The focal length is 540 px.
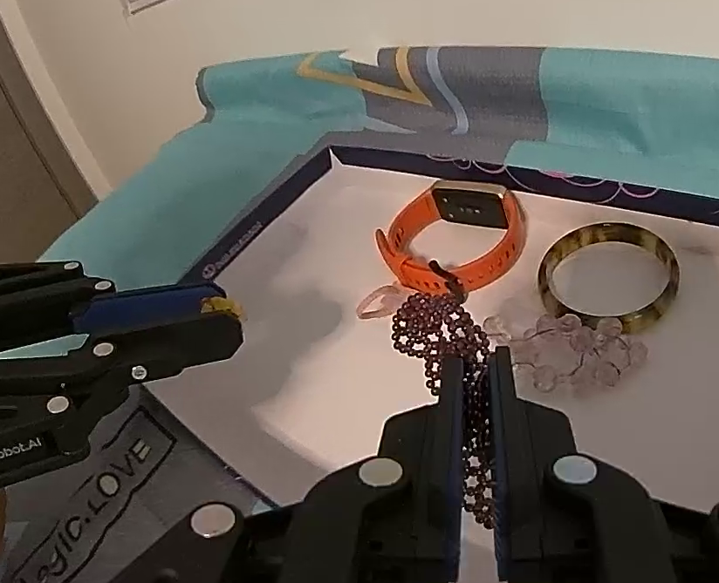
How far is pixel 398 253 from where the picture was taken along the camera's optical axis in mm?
252

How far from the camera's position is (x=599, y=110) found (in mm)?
289

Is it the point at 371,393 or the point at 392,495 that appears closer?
the point at 392,495

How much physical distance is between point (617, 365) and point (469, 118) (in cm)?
24.6

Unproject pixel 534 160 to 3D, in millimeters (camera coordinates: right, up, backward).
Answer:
(99, 75, -287)

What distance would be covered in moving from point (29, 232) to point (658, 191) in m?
1.500

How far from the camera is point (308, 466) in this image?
0.212 metres

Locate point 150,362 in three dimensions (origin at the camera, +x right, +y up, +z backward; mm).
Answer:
(-69, -24, -165)

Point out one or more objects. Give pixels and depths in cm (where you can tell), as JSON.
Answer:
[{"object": "orange watch", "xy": [460, 240], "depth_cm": 26.9}, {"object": "tortoiseshell bangle", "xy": [610, 280]}, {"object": "dark red beaded bracelet", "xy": [438, 328]}, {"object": "clear bead bracelet", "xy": [578, 354]}]

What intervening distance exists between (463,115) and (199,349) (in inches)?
10.89

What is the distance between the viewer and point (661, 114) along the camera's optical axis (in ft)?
0.856

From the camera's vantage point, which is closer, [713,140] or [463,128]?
[713,140]

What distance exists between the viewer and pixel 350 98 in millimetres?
441

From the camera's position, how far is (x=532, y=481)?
0.078 metres

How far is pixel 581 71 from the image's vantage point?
28.4 cm

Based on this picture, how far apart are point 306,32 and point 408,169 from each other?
23.8 centimetres

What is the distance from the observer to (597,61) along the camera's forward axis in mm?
277

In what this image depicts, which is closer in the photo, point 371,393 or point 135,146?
point 371,393
